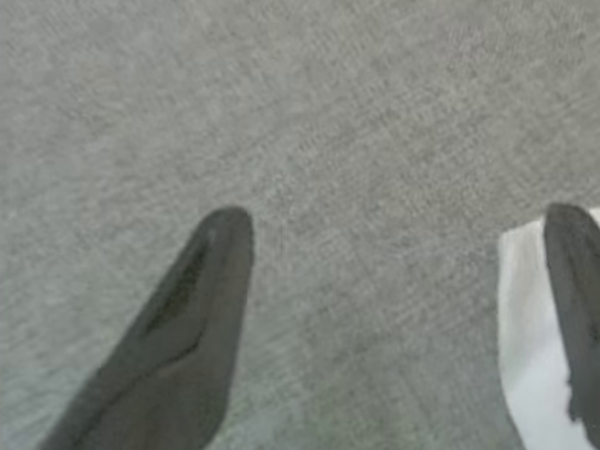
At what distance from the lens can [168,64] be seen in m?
0.144

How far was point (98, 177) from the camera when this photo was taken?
0.139m

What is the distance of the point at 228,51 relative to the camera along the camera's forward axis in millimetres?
143

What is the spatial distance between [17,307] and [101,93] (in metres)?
0.041

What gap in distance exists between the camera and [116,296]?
0.431 ft

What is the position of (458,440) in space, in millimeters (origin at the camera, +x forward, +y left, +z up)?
(118, -25, -34)

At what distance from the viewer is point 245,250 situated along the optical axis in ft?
0.332

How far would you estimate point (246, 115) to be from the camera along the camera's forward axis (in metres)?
0.138

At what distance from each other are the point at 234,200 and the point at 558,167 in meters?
0.057

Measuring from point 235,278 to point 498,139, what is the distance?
0.059 meters

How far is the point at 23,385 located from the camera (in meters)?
0.130

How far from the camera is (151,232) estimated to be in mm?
134

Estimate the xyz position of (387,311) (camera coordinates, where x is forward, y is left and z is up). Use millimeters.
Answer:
(125, -15, -14)

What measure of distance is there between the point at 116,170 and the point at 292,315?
1.65 inches

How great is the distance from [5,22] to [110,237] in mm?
53

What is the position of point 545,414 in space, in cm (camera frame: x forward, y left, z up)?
(11.7, -3.9, -3.0)

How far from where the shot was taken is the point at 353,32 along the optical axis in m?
0.140
